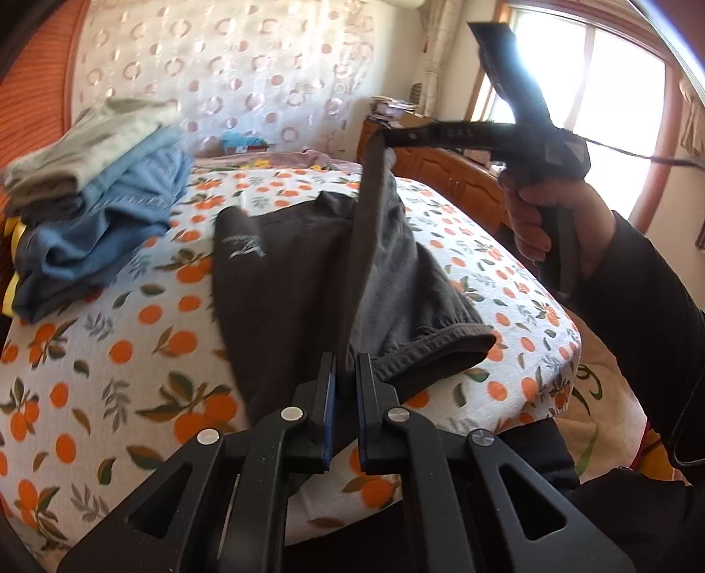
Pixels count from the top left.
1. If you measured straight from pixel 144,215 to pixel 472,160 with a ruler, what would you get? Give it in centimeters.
187.5
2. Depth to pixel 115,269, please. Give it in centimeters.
17.0
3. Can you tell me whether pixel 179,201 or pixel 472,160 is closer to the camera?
pixel 179,201
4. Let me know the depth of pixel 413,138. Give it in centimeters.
18.9
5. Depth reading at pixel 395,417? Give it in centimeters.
7.5
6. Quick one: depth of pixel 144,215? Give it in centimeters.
15.8
